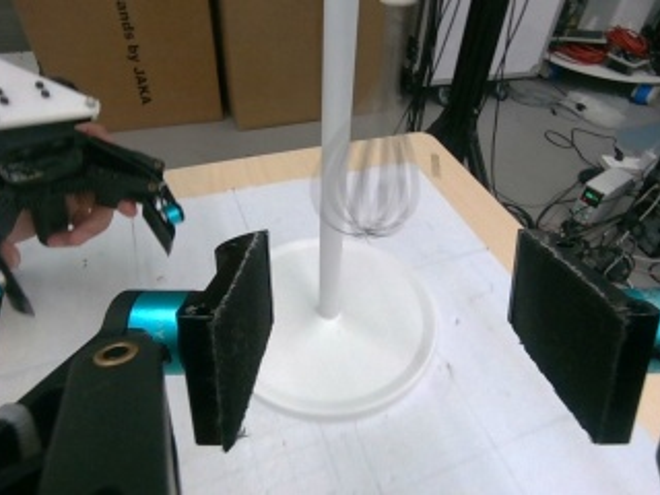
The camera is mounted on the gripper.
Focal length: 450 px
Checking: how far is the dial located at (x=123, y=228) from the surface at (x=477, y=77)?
not in the image
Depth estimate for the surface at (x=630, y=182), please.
1521 mm
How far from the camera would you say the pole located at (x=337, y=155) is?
303 mm
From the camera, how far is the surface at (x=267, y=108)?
1907 mm
